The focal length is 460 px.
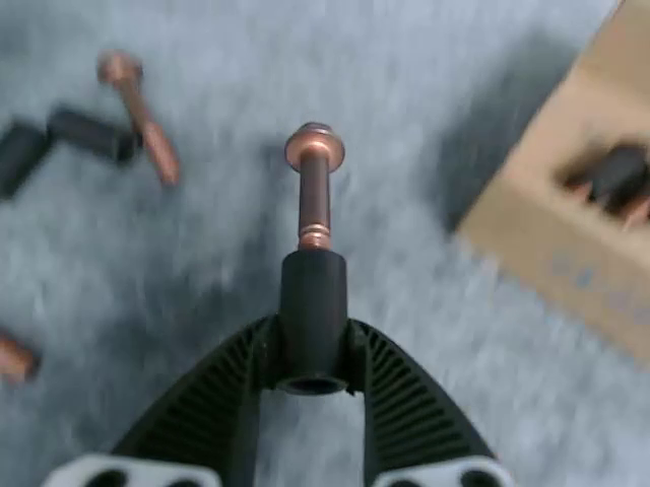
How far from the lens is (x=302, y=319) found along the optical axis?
0.391ft

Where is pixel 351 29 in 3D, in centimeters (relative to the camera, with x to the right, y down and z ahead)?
(0.8, -11.9, 25.5)

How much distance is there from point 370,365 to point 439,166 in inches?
5.15

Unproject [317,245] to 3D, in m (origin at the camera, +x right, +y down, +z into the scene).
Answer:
(-0.006, 0.000, 0.132)

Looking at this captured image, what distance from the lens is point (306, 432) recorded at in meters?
0.153

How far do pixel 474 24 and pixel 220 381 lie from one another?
0.845ft

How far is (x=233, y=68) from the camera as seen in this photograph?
0.230m

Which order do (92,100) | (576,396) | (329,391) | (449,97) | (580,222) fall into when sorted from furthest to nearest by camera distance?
(449,97)
(92,100)
(576,396)
(580,222)
(329,391)

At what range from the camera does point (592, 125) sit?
236 millimetres

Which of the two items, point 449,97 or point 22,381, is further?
point 449,97

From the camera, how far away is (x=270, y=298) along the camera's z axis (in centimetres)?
17.3

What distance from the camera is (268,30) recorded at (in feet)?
0.810

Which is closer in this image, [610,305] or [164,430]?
[164,430]

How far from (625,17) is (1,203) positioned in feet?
0.952

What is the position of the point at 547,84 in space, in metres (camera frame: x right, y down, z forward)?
(0.115, -0.087, 0.251)

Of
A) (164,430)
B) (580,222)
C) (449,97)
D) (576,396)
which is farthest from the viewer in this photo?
(449,97)

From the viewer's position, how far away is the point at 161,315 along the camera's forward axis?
0.543ft

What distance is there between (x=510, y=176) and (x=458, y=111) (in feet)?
0.312

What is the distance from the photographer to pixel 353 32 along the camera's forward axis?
25.4 centimetres

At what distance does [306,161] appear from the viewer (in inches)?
5.93

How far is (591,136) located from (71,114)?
24.1cm

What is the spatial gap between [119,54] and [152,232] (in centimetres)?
8.9
